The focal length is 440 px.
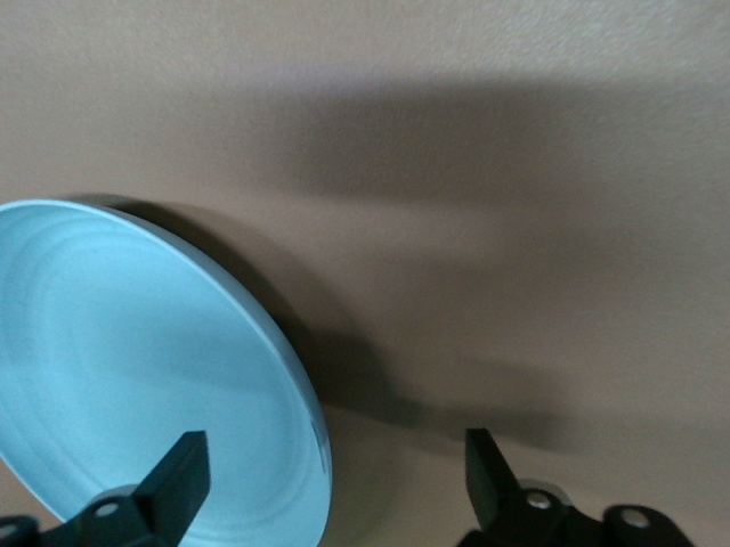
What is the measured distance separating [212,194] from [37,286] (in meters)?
0.110

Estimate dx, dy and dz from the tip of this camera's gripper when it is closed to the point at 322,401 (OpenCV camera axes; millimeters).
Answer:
(-8, -7, 20)

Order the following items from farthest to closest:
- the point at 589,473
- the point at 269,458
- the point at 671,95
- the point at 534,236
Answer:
the point at 269,458
the point at 589,473
the point at 534,236
the point at 671,95

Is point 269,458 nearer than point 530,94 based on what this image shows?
No

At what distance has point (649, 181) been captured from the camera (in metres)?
0.120

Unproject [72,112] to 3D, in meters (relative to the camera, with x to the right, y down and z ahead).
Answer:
(-0.115, -0.063, 0.170)

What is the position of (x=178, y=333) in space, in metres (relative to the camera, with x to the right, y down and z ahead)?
(-0.082, 0.025, 0.192)

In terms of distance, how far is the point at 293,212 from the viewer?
156 millimetres

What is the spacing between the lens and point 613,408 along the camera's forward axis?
0.480ft

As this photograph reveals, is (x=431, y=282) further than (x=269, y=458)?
No

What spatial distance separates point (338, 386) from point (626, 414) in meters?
0.103

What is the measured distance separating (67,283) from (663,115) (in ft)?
0.768

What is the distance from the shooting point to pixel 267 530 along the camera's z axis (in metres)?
0.217

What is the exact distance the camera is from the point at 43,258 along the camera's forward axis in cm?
19.3

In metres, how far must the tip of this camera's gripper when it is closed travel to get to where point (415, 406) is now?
0.031

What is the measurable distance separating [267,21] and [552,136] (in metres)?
0.093

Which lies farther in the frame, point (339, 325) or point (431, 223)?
point (339, 325)

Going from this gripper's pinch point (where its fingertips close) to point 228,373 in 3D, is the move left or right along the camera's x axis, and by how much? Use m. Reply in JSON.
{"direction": "left", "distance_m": 0.049}

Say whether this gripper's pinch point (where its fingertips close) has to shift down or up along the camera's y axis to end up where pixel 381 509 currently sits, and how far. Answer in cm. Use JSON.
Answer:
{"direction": "down", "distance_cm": 4.5}

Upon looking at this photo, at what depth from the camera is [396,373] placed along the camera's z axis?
16.7 centimetres

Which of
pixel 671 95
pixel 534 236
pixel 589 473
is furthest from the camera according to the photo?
pixel 589 473

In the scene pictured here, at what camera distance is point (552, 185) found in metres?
0.128

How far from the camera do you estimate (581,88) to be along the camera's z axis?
117mm

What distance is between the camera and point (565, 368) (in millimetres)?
146

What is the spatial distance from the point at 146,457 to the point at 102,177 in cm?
14.7

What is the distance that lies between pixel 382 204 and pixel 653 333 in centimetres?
9.3

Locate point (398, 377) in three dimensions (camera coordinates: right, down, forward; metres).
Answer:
(0.012, 0.039, 0.168)
